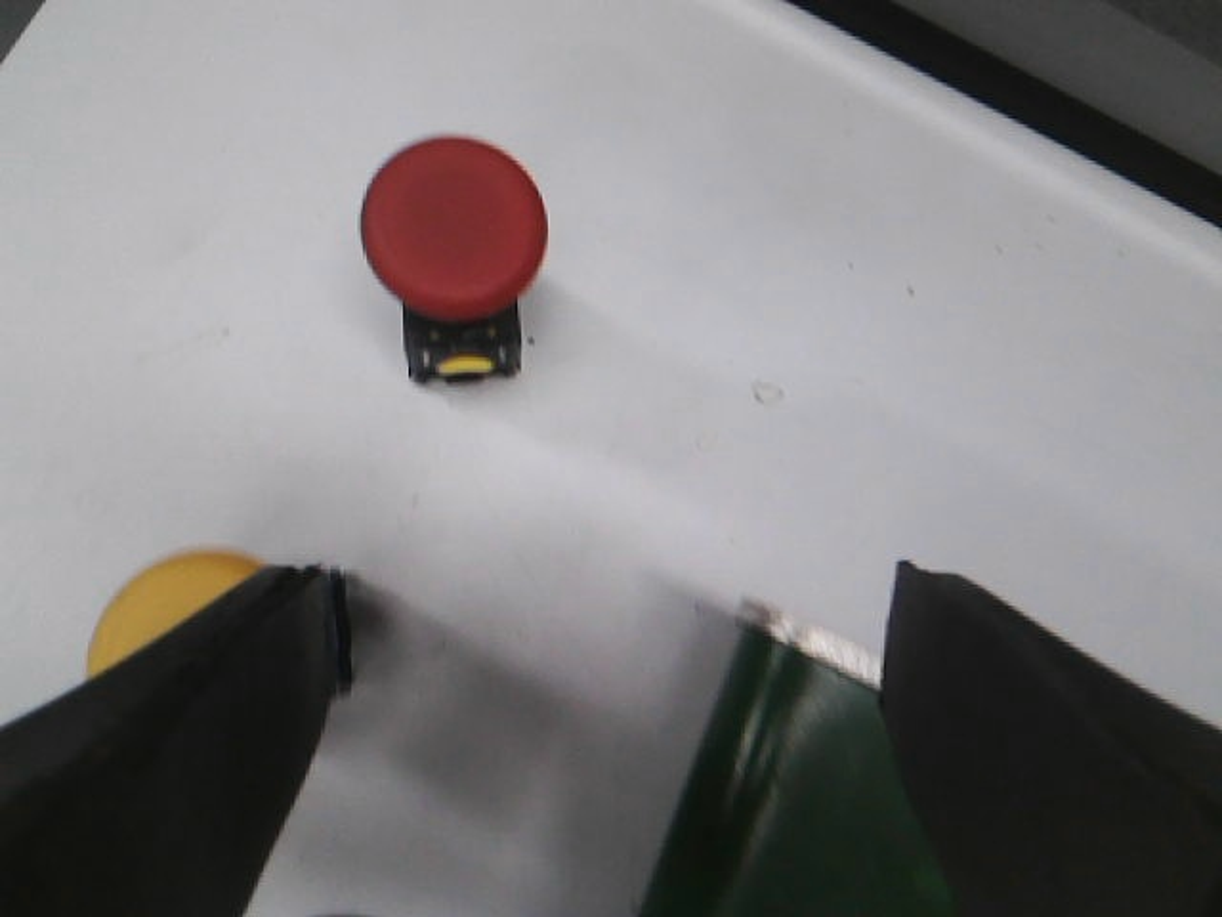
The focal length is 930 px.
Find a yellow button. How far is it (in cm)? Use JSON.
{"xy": [163, 598], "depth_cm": 17.2}
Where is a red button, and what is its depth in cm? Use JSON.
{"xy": [455, 228], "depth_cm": 19.5}
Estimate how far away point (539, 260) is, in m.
0.20
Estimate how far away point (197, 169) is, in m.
0.26
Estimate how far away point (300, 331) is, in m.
0.26
